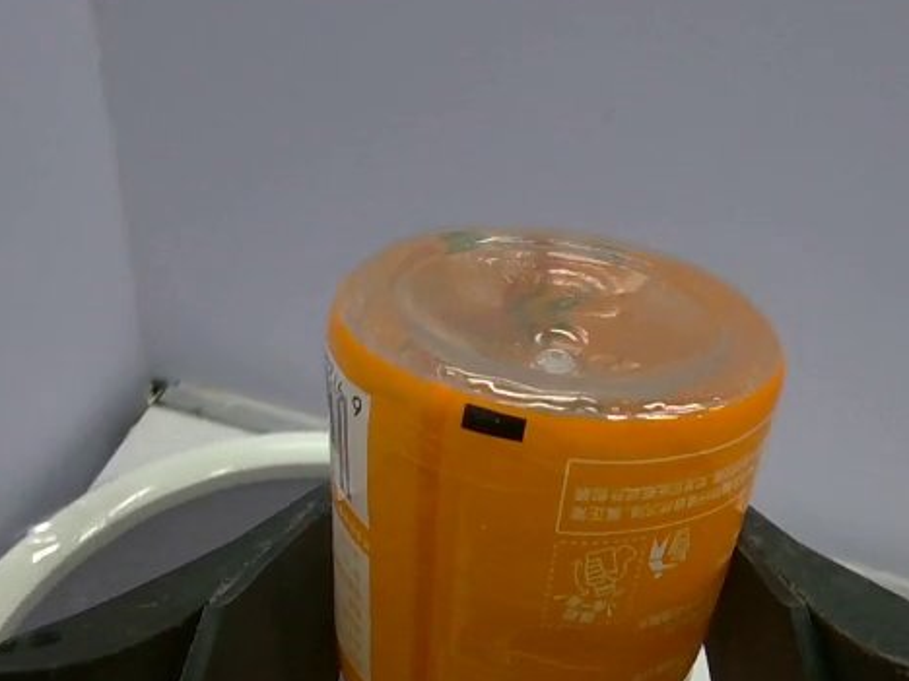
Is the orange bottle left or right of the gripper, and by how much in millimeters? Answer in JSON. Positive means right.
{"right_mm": 8}
